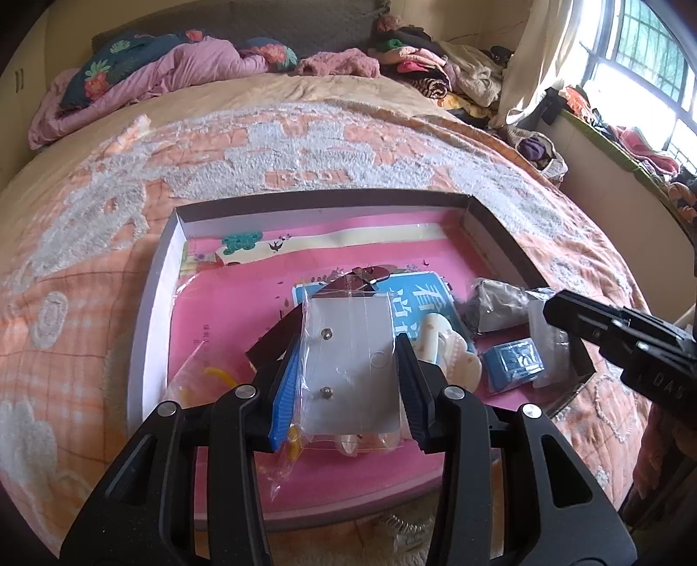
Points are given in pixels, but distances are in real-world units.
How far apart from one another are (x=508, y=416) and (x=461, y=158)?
1.630 ft

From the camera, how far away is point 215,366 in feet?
0.480

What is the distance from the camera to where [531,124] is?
48.69 inches

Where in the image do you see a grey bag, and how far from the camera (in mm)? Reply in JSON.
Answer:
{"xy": [497, 301], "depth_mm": 174}

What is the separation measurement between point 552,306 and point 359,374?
117 millimetres

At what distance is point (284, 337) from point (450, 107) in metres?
1.623

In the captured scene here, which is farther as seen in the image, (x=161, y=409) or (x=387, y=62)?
(x=387, y=62)

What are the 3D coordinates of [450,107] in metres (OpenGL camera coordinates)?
(0.592, 0.978, -1.240)

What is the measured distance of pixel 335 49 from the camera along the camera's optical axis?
1.291 metres

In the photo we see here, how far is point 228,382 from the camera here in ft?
0.424

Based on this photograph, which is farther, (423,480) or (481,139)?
(481,139)

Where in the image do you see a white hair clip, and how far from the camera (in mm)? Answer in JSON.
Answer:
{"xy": [444, 344], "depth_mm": 151}

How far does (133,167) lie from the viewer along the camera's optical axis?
0.979 ft

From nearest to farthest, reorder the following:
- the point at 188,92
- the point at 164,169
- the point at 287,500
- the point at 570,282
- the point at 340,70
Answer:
the point at 287,500
the point at 570,282
the point at 164,169
the point at 188,92
the point at 340,70

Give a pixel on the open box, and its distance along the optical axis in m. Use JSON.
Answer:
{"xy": [323, 203], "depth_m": 0.233}

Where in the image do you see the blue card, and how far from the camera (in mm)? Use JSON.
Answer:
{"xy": [418, 301], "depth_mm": 198}

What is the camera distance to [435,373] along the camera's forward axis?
0.286 ft

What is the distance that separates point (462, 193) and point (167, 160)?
0.412 m

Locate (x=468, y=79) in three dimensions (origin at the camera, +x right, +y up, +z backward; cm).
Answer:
(70.2, 114.8, -112.3)

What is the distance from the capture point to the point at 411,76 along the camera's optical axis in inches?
45.66

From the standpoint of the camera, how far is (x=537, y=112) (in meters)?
1.174
